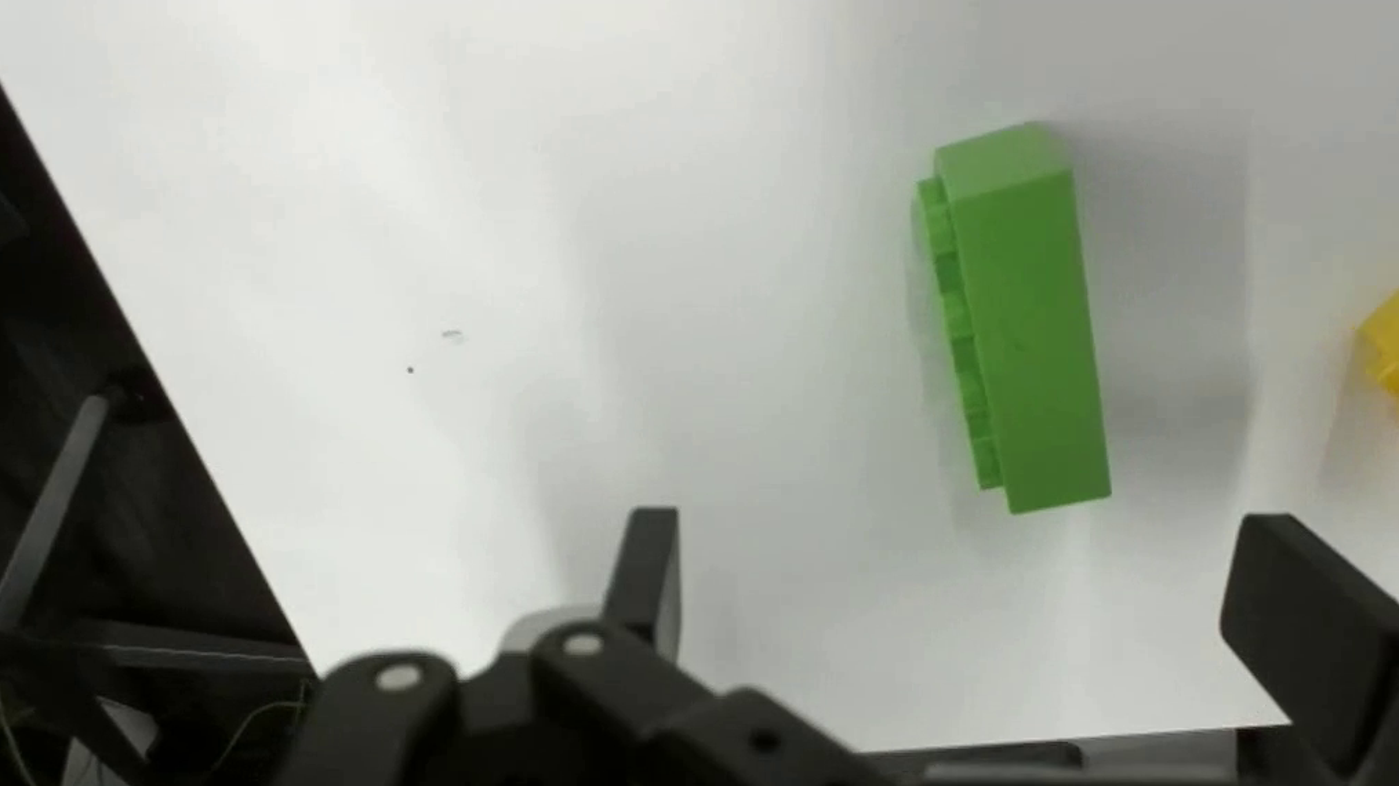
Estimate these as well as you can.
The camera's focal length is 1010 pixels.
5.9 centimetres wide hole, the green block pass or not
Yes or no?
Yes

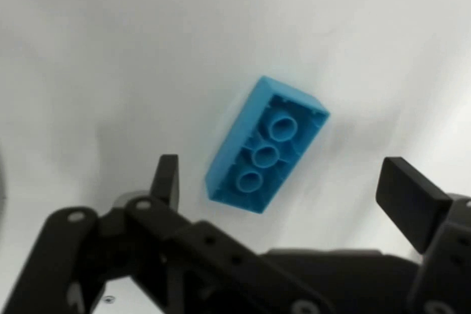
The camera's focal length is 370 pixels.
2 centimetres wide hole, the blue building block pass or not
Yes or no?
No

